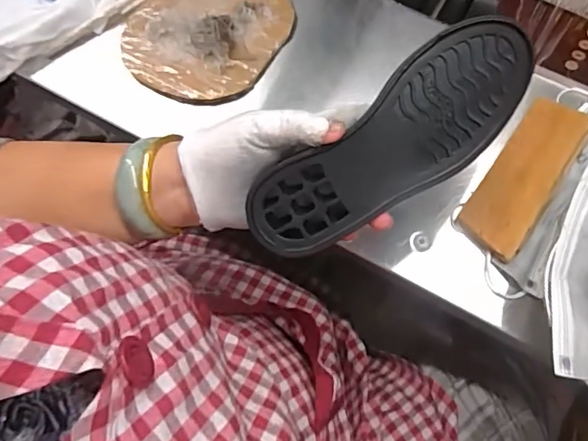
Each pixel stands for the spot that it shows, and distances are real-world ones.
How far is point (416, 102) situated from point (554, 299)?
0.550 feet

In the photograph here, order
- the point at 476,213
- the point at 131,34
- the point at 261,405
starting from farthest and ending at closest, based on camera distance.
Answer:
the point at 131,34 → the point at 476,213 → the point at 261,405

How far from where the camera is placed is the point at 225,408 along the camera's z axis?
0.301 meters

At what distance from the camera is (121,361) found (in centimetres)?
25.7

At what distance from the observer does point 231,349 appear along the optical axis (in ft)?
1.245

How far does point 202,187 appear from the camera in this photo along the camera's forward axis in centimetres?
32.9

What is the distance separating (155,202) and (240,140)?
0.077 m

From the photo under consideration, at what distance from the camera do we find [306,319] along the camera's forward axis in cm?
47.4

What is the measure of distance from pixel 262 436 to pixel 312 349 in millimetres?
146

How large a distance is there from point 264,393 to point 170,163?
0.159 metres

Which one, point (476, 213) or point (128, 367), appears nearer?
point (128, 367)

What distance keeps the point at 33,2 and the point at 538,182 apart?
505mm

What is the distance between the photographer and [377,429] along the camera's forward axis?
496 mm

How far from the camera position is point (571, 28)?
354mm

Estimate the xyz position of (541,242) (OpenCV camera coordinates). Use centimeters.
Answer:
(20.3, 1.9, 38.7)

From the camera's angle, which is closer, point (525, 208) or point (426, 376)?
point (525, 208)

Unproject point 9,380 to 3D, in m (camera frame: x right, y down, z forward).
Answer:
(-0.103, 0.057, 0.228)

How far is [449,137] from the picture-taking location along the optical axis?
0.309 metres

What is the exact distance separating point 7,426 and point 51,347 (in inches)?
1.67

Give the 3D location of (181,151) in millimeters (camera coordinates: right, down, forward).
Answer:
(-66, -45, 326)

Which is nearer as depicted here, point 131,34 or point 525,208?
point 525,208

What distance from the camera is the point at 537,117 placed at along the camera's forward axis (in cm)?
40.4

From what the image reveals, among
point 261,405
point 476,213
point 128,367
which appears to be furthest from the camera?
point 476,213
